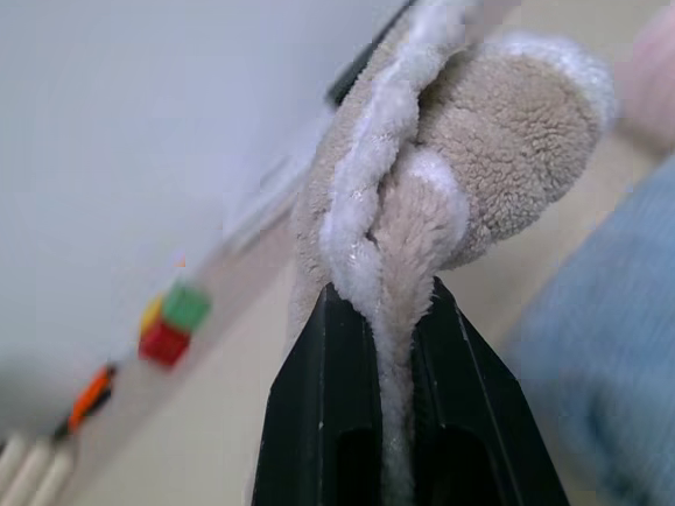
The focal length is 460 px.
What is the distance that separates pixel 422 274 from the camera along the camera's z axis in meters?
0.073

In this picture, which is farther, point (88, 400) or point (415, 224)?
point (88, 400)

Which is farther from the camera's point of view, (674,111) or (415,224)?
(674,111)

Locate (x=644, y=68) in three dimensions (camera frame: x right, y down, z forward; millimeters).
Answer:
(144, -87, 216)

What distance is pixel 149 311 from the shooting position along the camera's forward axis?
1.715ft

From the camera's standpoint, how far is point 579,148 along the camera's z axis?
0.081m

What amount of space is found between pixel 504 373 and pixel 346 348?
0.075 ft

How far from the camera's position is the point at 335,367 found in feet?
0.206

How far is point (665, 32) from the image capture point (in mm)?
203

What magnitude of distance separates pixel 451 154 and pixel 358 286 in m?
0.032

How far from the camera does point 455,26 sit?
93 millimetres

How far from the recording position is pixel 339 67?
0.584 metres

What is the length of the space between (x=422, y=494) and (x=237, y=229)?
507mm

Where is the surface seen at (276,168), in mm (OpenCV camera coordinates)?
(-68, -94, 511)

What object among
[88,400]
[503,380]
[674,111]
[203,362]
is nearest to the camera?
[503,380]

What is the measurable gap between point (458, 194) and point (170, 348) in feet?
1.556

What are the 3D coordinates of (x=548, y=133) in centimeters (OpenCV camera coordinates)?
(3.7, -2.1, 8.1)

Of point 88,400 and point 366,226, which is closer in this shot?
point 366,226

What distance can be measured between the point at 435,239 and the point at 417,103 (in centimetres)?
3.3

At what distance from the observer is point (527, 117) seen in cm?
8.2

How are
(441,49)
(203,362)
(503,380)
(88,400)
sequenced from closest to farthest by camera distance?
(503,380)
(441,49)
(203,362)
(88,400)

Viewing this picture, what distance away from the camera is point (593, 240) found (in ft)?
0.500

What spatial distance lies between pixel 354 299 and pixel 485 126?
0.136ft
